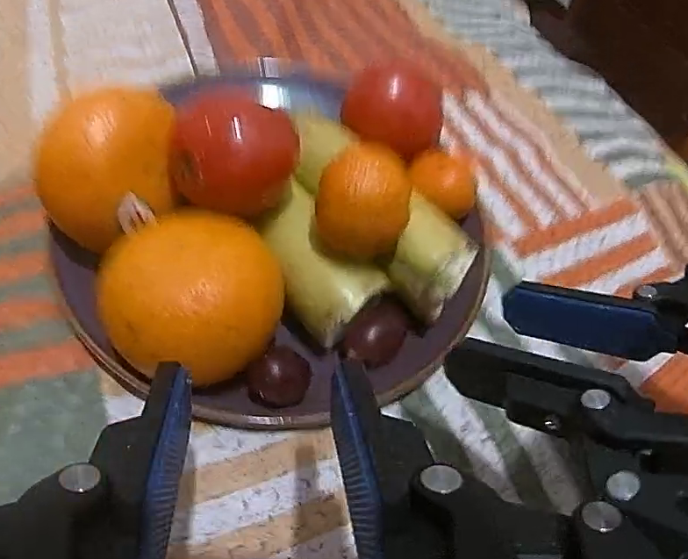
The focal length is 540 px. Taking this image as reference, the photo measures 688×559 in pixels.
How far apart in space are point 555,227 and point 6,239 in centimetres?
27.0

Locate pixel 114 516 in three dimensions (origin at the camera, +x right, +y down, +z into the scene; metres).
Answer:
(-0.035, 0.038, 0.074)

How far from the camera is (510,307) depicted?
175 millimetres

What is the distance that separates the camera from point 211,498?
16.6 centimetres

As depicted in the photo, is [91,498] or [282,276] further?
[282,276]

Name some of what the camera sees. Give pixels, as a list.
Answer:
- plate (447,341)

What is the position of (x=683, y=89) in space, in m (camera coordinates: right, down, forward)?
(1.305, -0.665, 1.649)

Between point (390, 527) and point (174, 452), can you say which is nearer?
point (390, 527)

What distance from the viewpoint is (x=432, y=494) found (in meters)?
0.078

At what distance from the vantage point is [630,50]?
70.32 inches

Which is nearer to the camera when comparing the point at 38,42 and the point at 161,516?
the point at 161,516

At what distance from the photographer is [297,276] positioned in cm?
19.4

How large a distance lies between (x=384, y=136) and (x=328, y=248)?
7.1 cm

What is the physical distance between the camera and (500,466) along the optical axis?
188mm

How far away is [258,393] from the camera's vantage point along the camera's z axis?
18.1cm

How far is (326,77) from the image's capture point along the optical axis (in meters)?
0.281

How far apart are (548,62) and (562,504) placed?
351mm

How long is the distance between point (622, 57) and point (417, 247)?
2148 millimetres
